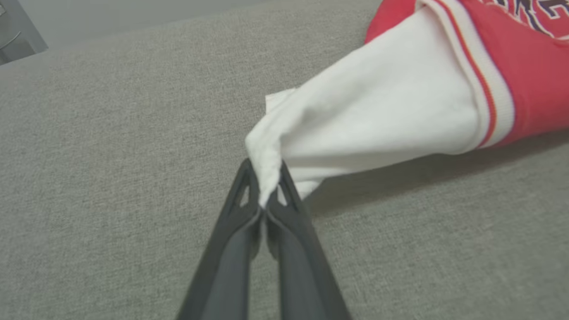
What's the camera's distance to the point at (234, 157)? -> 175 mm
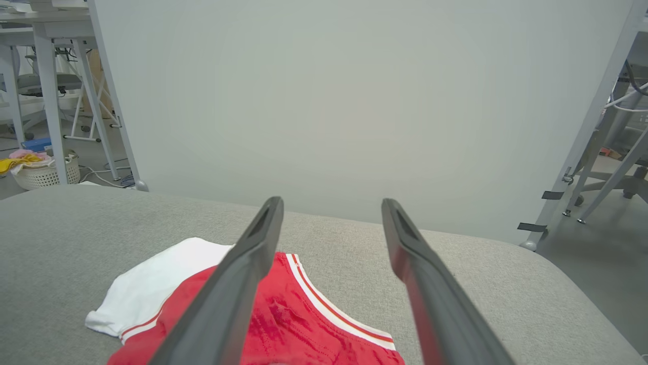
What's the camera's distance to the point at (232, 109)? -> 647 mm
